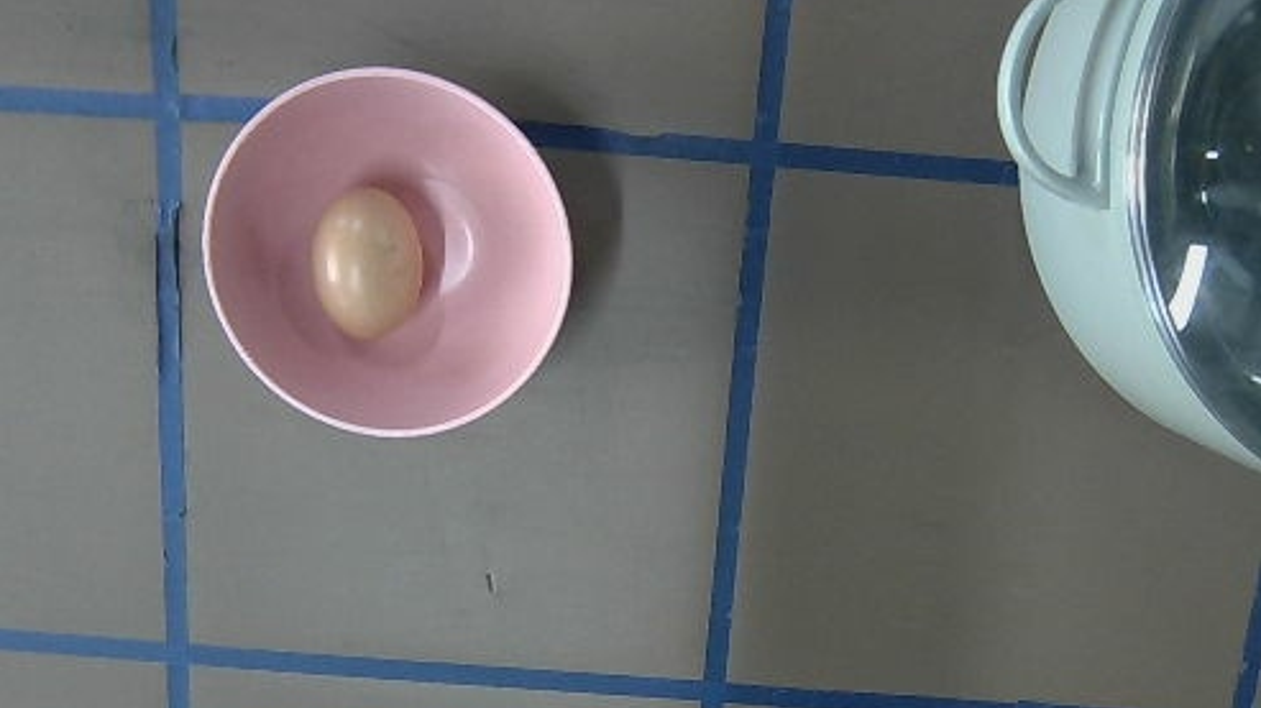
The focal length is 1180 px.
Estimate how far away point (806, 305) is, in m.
0.491
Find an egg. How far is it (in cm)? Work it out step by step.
Pixel: (364, 246)
Edge pixels: (368, 187), (368, 338)
Span in the image = 338 - 187 = 151 px
Real span ≈ 5.8 cm
Distance from the camera = focal length × real span / span in the image = 1180 × 5.8 / 151 = 45.3 cm
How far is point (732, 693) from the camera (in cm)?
53.2
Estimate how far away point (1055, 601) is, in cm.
52.2
